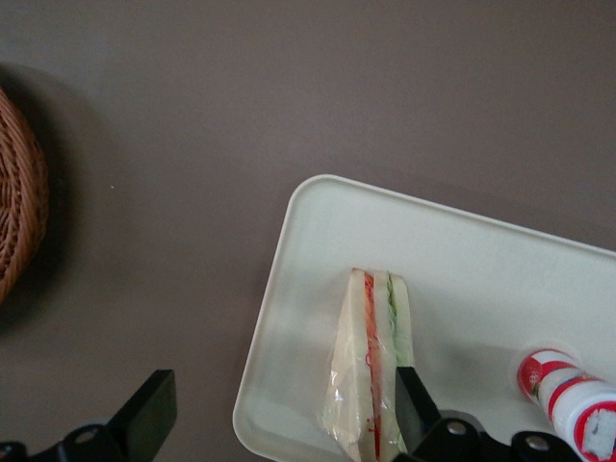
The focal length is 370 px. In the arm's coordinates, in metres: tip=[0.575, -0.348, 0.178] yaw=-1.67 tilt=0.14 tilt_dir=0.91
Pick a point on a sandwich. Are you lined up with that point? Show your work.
Sandwich: at (371, 371)
Where the gripper would land: (318, 277)
Offset right in the image ≈ 0.043 m
Offset up in the image ≈ -0.048 m
Image right, in the arm's axes = (cos(yaw), sin(yaw)) = (cos(-1.67), sin(-1.67)) = (-0.099, -0.995)
Image up, in the arm's axes = (-sin(yaw), cos(yaw)) = (0.995, -0.099)
Move = offset right × image right + offset up × image up = 0.043 × (-0.099, -0.995) + (-0.048) × (0.995, -0.099) = (-0.052, -0.038) m
Goal = tip + move = (0.575, -0.348) + (-0.052, -0.038) = (0.523, -0.386) m
Distance to move = √((-0.052)² + (-0.038)²) = 0.064 m
Lined up (within 0.02 m)? 0.064 ≥ 0.02, so no
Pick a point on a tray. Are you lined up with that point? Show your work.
Tray: at (462, 259)
Where the gripper would land: (318, 277)
Offset right in the image ≈ 0.123 m
Offset up in the image ≈ 0.016 m
Image right, in the arm's axes = (cos(yaw), sin(yaw)) = (cos(-1.67), sin(-1.67)) = (-0.099, -0.995)
Image up, in the arm's axes = (-sin(yaw), cos(yaw)) = (0.995, -0.099)
Move = offset right × image right + offset up × image up = 0.123 × (-0.099, -0.995) + 0.016 × (0.995, -0.099) = (0.004, -0.124) m
Goal = tip + move = (0.575, -0.348) + (0.004, -0.124) = (0.579, -0.472) m
Distance to move = √(0.004² + (-0.124)²) = 0.124 m
Lined up (within 0.02 m)? 0.124 ≥ 0.02, so no
